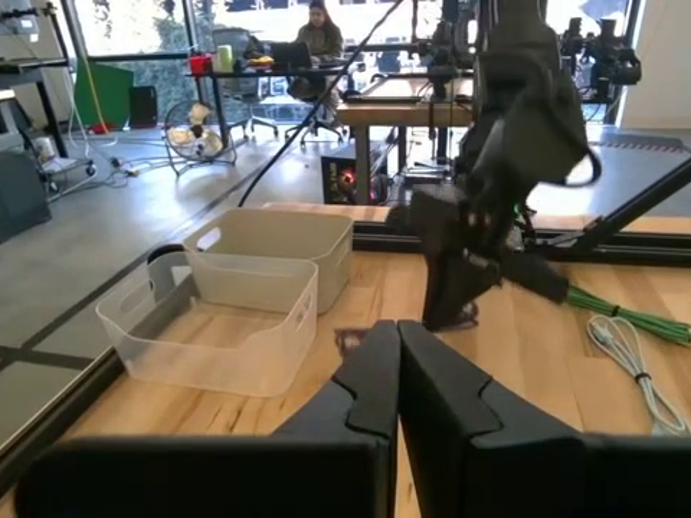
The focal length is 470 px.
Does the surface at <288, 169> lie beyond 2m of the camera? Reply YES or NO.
YES
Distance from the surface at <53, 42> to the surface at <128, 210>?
1.65m
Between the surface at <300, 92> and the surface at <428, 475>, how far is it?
3.78m
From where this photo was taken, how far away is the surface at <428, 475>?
0.08m
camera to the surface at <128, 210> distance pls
3.30m
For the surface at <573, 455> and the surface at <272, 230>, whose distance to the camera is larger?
the surface at <272, 230>
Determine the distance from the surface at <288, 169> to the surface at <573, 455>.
3.88m
